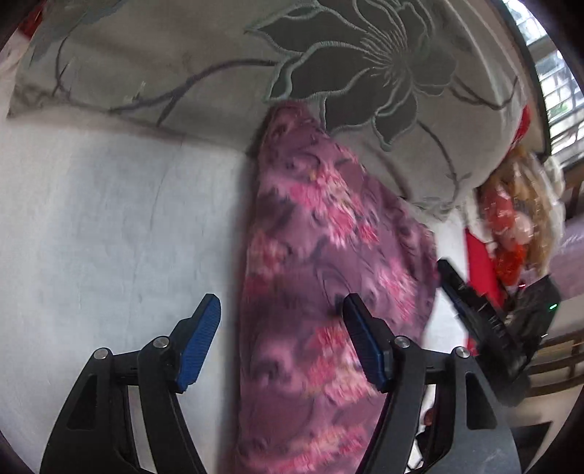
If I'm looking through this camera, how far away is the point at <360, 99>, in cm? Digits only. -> 15.2
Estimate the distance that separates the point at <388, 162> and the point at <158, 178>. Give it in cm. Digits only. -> 21.4
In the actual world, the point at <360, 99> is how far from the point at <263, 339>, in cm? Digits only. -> 18.9
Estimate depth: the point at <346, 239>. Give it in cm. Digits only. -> 13.6
